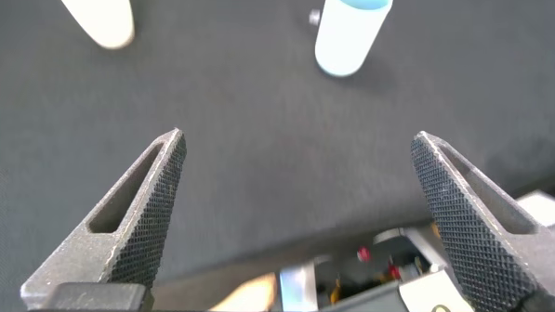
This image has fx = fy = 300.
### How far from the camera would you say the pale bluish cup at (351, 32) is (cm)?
33.5 centimeters

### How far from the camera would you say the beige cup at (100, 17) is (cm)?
34.4 centimeters

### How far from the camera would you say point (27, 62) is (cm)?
37.3 centimeters

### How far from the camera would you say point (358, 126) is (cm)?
36.0 centimeters

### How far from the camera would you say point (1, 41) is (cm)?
38.9 centimeters

